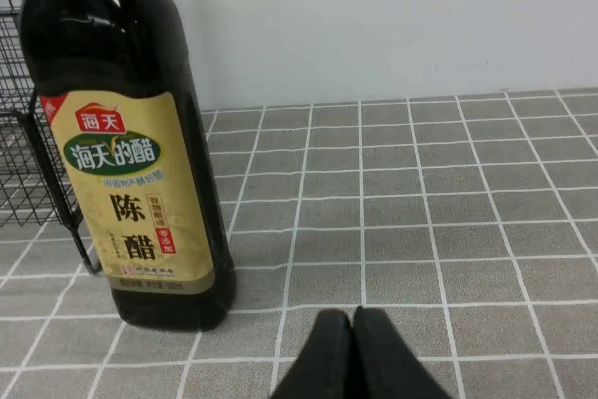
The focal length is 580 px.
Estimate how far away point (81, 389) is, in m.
0.32
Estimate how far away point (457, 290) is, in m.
0.36
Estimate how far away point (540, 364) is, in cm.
30.8
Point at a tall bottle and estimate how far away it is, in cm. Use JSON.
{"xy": [103, 42], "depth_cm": 23.4}
